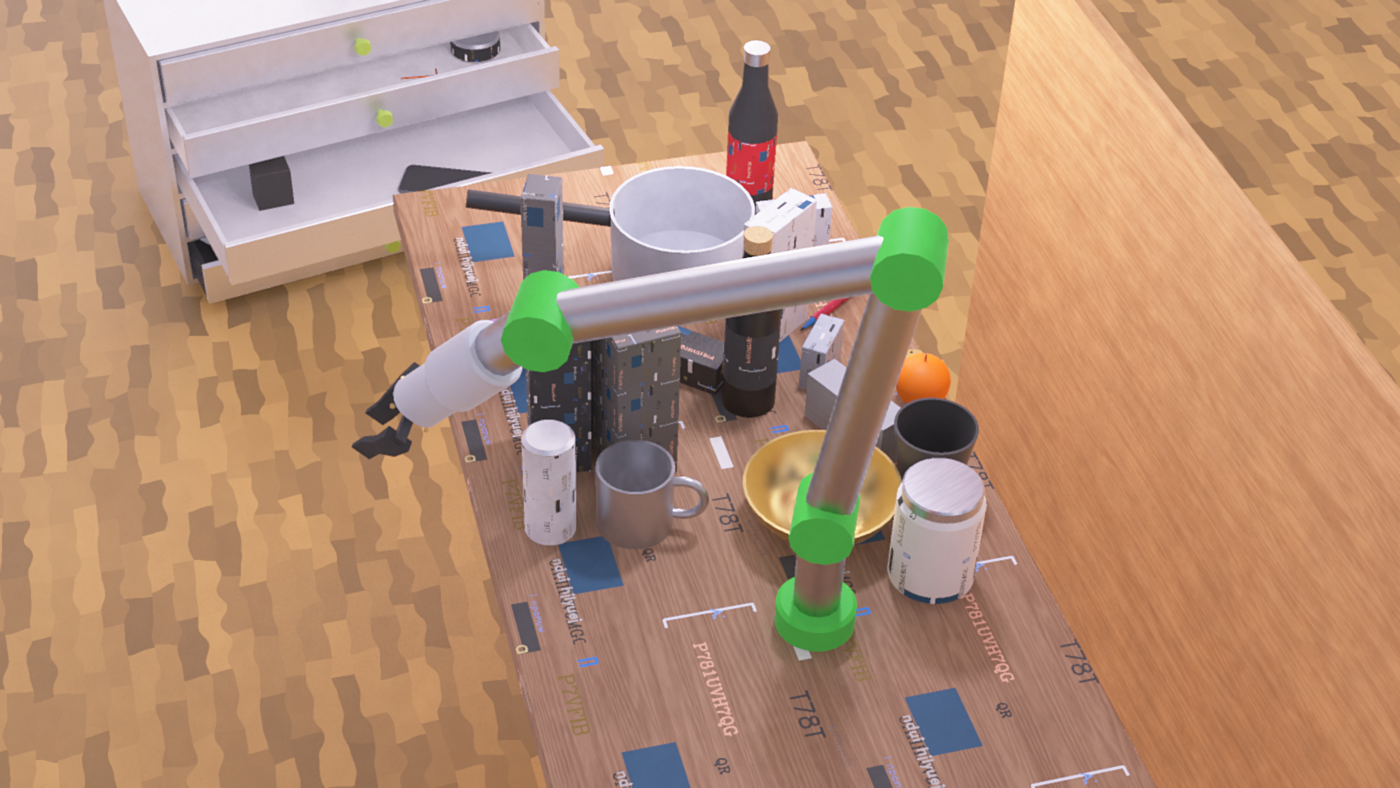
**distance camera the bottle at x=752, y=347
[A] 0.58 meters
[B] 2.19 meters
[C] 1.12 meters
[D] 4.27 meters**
B

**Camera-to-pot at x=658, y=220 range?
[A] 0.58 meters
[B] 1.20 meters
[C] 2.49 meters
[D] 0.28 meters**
C

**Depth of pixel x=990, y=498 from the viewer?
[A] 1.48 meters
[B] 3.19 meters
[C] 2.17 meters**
C

